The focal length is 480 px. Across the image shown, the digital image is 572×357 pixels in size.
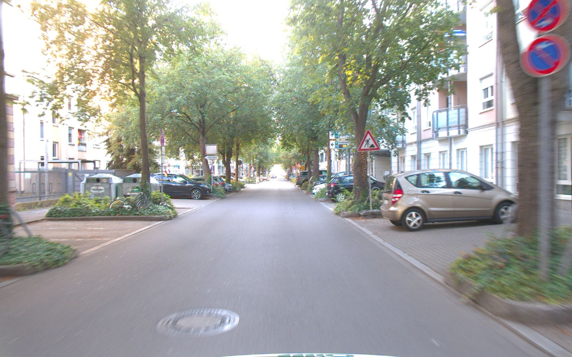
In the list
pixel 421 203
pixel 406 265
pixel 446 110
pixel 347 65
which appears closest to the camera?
pixel 406 265

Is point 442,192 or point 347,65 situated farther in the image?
point 347,65

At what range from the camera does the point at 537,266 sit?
5742 millimetres

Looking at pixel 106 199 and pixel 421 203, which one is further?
pixel 106 199

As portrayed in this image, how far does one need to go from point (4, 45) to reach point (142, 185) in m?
10.1

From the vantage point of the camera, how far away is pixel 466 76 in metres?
23.6

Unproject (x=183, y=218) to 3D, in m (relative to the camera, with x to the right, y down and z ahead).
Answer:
(-4.14, 1.59, 18.58)

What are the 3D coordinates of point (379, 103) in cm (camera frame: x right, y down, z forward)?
(334, -257, 1804)

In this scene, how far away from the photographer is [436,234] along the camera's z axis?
11866 millimetres

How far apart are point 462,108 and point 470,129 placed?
3.31 feet

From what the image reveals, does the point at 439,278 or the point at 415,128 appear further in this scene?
the point at 415,128

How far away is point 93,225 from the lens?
16171mm

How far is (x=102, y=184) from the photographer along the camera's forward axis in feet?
67.8

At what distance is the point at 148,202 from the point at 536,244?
15.0 m

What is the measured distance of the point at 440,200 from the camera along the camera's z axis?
514 inches

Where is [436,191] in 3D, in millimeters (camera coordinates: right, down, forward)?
(3968, 410, 13081)

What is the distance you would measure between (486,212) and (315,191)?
69.0 ft

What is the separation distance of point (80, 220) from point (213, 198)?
55.0ft

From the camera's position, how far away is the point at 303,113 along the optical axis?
1155 inches

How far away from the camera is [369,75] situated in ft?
57.0

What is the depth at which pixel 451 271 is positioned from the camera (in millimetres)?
6892

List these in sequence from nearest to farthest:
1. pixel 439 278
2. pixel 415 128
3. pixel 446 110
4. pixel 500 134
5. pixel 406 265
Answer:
pixel 439 278
pixel 406 265
pixel 500 134
pixel 446 110
pixel 415 128

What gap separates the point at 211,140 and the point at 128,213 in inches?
849
